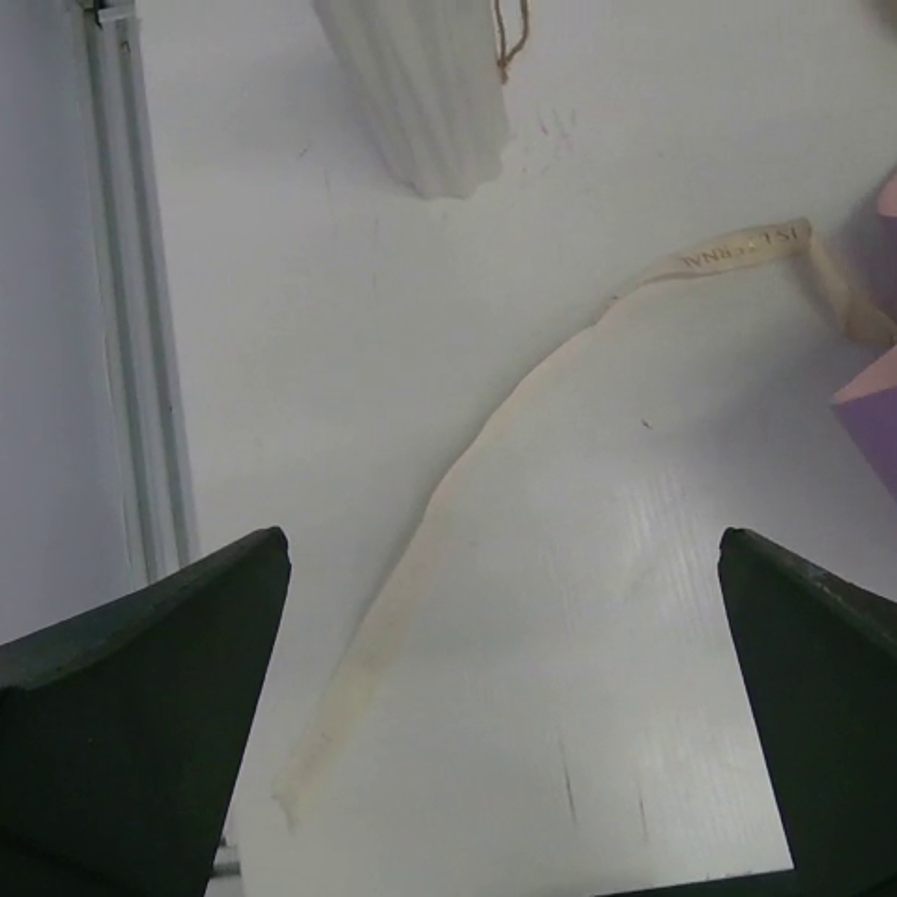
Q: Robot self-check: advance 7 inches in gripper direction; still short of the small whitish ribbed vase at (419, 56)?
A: yes
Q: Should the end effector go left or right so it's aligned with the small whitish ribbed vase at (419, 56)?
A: left
